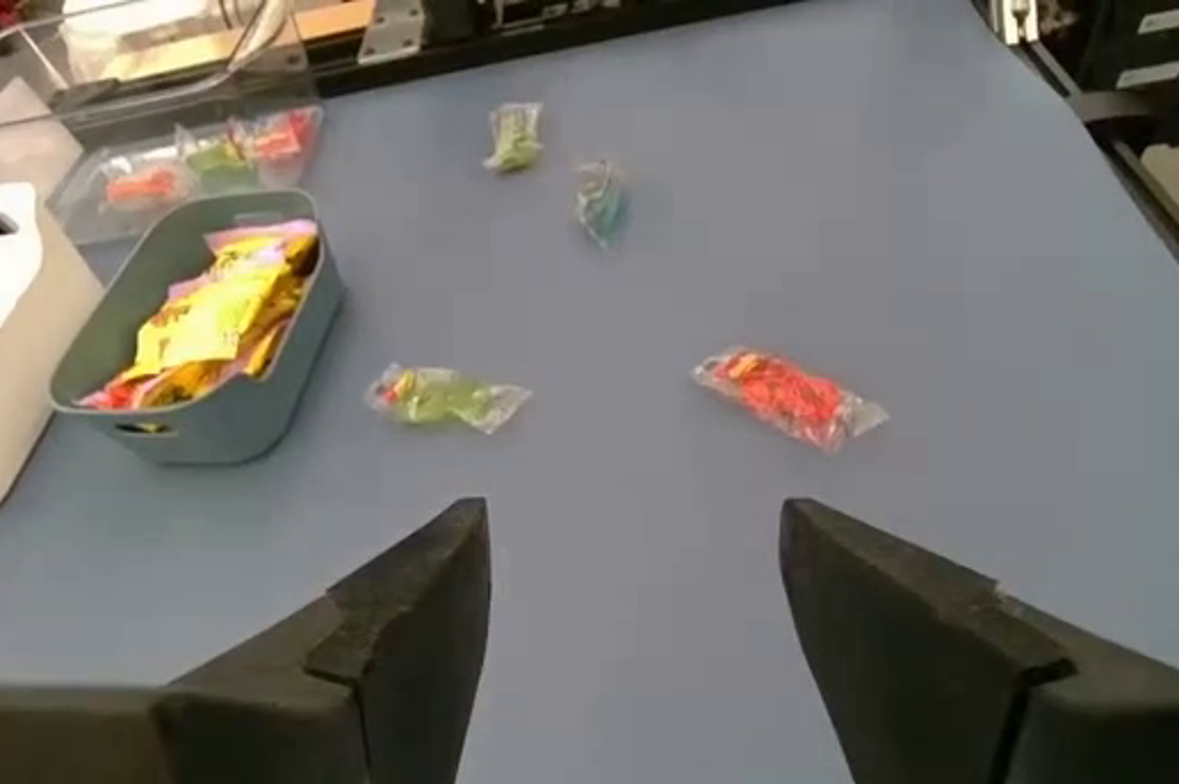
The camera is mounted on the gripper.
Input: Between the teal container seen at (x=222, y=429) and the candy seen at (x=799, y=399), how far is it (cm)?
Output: about 26.5 cm
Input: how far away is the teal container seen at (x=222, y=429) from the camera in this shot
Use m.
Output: about 0.347 m
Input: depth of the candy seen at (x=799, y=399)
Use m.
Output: about 0.322 m
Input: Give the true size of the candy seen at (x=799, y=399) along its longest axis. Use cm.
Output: about 7.6 cm
